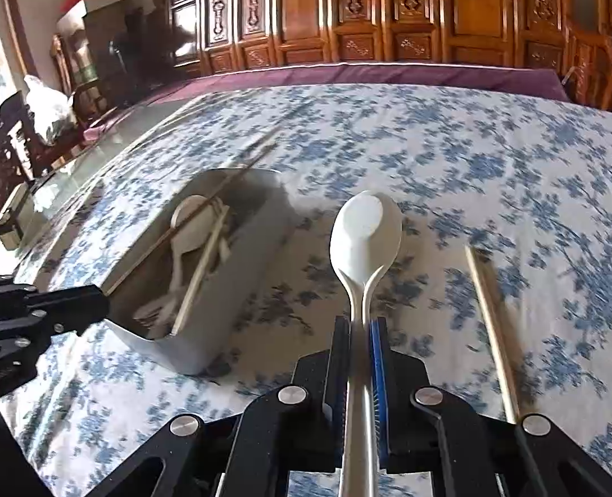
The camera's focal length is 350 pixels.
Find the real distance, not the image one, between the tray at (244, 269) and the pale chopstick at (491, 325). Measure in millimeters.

203

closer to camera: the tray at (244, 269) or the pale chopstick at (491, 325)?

pale chopstick

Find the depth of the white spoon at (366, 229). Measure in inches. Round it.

6

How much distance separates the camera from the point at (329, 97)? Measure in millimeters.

623

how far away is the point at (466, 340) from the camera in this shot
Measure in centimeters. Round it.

23

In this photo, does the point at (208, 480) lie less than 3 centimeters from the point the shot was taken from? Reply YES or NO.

NO

